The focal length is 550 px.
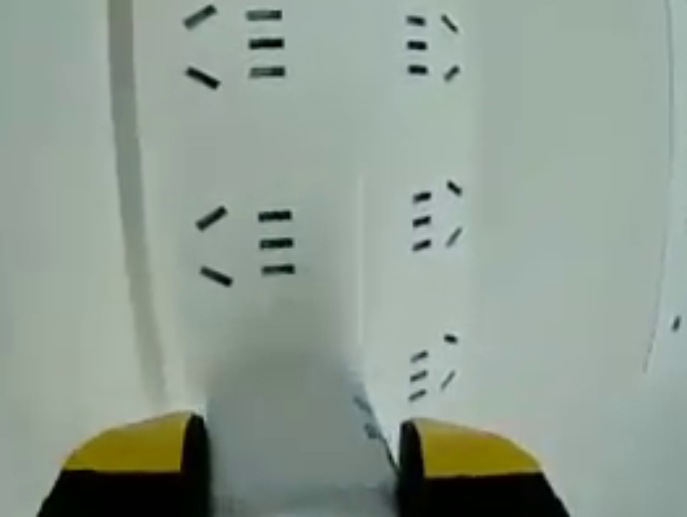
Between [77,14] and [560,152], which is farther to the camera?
[560,152]

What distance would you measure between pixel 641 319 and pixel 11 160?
0.282 meters

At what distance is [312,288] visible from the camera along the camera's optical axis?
130mm

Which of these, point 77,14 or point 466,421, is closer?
point 77,14

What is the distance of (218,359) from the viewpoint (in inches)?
5.06

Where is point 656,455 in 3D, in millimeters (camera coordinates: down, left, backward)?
(142, -216, -321)

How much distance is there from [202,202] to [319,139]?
0.098 ft

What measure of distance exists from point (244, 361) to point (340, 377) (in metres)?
0.023

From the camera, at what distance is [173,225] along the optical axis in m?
0.121

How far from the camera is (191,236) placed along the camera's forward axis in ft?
0.396

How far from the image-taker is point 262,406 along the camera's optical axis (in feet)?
0.360

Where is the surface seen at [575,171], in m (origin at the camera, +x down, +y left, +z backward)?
(-0.033, -0.094, -0.207)

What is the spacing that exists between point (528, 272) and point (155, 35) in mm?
159

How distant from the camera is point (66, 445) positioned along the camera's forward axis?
0.141m

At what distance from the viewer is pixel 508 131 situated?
185mm

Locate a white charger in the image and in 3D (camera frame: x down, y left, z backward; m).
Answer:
(306, 476), at (0.039, 0.006, -0.092)

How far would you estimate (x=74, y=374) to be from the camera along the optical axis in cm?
13.8

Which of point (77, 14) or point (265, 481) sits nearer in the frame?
point (265, 481)
